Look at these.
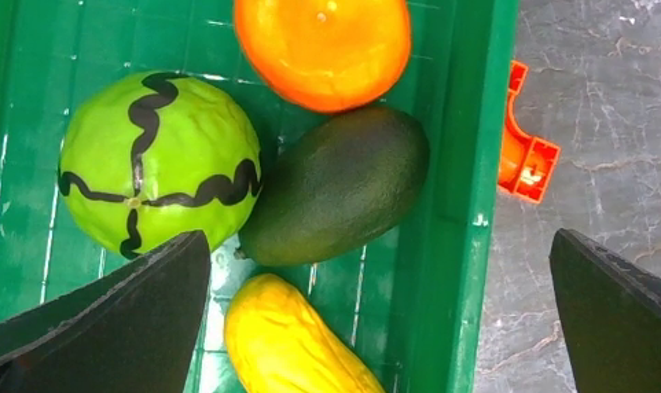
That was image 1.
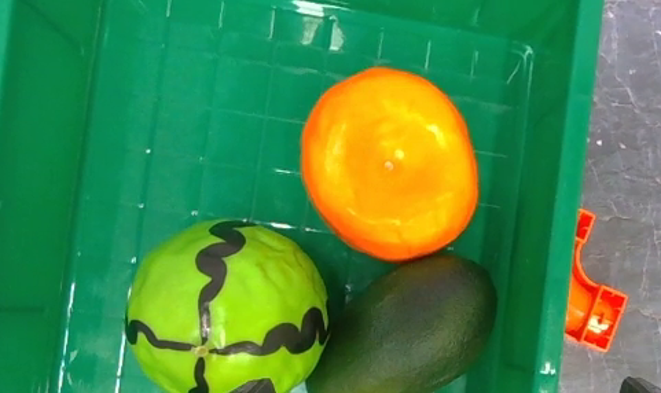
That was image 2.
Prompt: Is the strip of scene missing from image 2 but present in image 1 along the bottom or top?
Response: bottom

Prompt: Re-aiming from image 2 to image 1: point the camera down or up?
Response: down

